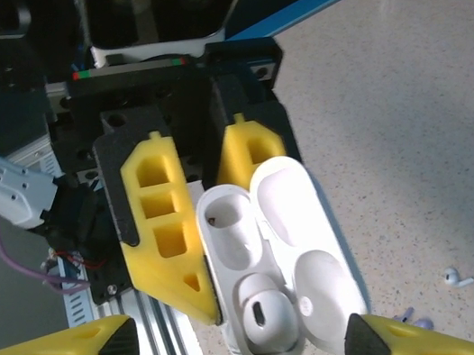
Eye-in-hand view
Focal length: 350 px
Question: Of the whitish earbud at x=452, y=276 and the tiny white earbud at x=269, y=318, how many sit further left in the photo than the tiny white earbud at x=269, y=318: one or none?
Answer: none

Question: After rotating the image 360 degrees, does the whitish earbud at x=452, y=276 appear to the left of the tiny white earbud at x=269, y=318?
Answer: no

